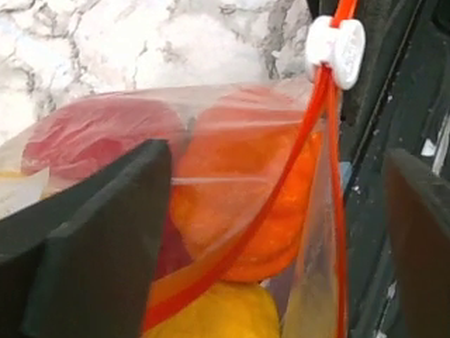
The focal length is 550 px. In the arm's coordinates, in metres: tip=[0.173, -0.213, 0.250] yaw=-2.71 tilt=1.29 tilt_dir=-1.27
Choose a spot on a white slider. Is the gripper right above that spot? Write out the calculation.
White slider: at (336, 51)
Going straight down, the gripper lands at: (136, 254)
Offset right in the picture ≈ 0.003 m
Offset up in the picture ≈ 0.018 m
Picture right, in the arm's axes = (cos(yaw), sin(yaw)) = (cos(-2.71), sin(-2.71)) = (-0.908, -0.418)
Picture up, in the arm's axes = (-sin(yaw), cos(yaw)) = (0.418, -0.908)
Move = offset right × picture right + offset up × picture up = 0.003 × (-0.908, -0.418) + 0.018 × (0.418, -0.908) = (0.005, -0.018) m
Target = tip + move = (0.173, -0.213) + (0.005, -0.018) = (0.178, -0.231) m
Length of the move = √(0.005² + (-0.018)²) = 0.019 m
Lined up (within 0.02 m)? 0.019 < 0.02, so yes
